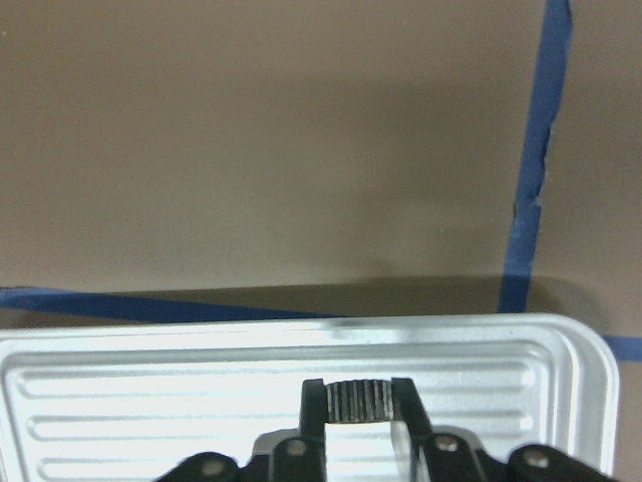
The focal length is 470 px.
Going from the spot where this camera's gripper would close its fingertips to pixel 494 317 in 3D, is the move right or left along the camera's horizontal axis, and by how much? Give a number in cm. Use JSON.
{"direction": "right", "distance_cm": 5.0}

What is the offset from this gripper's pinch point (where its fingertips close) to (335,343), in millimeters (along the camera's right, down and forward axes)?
(-7, -18, 21)

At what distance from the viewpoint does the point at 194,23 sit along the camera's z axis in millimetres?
165

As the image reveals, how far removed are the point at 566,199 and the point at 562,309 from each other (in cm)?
4.2

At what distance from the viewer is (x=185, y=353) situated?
0.617 feet

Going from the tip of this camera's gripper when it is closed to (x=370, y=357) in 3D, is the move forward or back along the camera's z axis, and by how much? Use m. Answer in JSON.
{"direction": "forward", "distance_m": 0.023}

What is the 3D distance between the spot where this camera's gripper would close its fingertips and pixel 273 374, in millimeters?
42

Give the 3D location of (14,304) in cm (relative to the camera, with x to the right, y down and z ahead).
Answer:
(-12.9, 2.7, 19.4)

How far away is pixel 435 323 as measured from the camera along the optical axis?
6.73 inches

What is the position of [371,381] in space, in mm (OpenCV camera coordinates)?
(16, 45, 151)

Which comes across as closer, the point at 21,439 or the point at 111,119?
the point at 111,119

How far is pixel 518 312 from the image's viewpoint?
0.18m

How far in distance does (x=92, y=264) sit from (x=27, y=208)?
0.03 metres

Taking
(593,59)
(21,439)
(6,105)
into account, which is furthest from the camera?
(21,439)

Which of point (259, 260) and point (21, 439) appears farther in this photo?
point (21, 439)

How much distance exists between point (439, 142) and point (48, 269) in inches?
6.37

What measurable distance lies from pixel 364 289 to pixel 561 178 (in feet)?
0.27

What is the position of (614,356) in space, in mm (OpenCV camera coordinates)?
(111, 44, 177)

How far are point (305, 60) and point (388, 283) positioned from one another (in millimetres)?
87

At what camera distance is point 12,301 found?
194 millimetres

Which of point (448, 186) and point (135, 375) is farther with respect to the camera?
point (135, 375)

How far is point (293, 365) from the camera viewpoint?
7.31 inches

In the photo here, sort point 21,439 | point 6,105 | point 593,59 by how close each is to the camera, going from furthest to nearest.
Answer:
point 21,439 → point 6,105 → point 593,59

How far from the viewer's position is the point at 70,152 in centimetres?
17.9

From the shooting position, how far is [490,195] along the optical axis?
0.553 ft

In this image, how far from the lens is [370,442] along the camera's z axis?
0.19 meters

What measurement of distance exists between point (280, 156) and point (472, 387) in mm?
116
